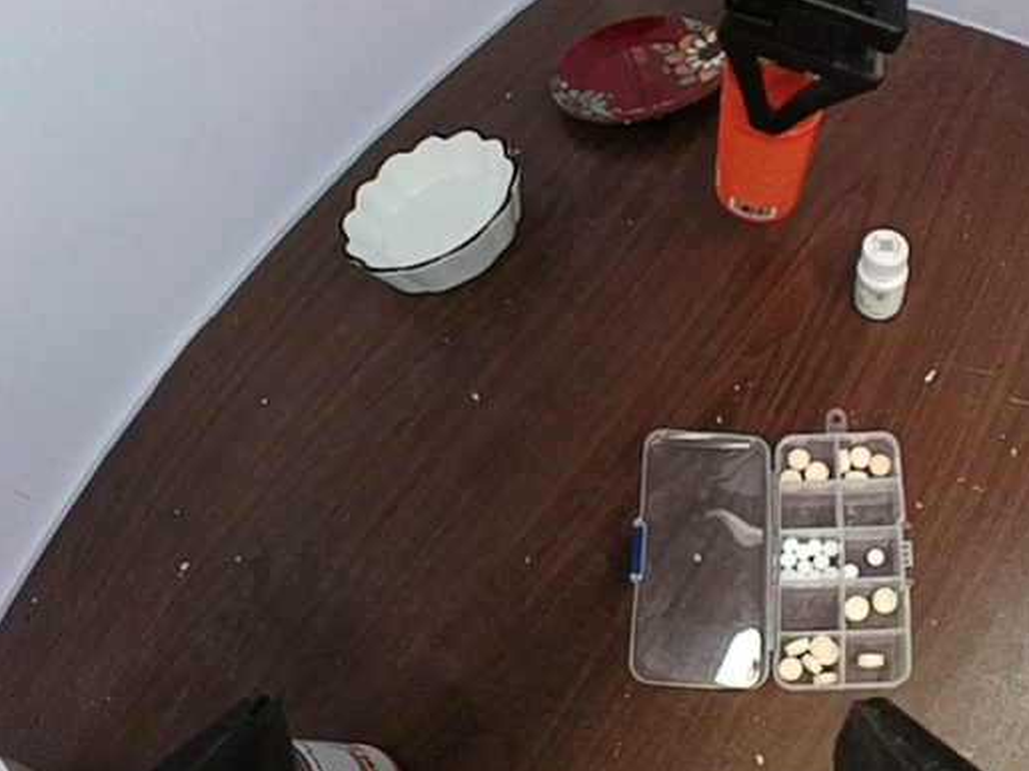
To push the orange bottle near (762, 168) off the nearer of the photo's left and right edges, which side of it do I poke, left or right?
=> left
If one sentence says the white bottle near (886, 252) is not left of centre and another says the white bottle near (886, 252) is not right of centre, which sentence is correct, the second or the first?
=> the first
